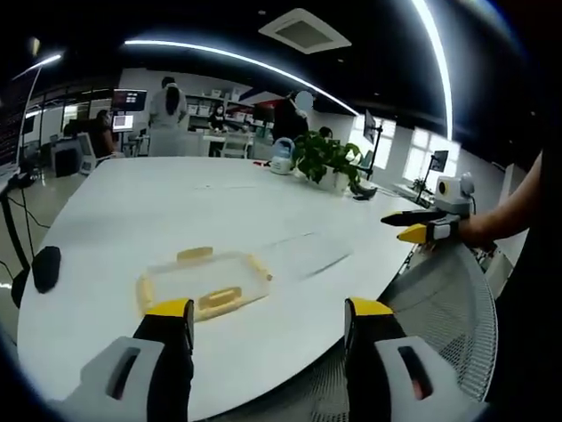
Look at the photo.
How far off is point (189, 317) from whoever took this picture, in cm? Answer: I'd say 8.3 cm.
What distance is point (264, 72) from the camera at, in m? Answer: It's roughly 4.245 m from the lens.
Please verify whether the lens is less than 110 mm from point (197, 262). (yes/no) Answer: No.
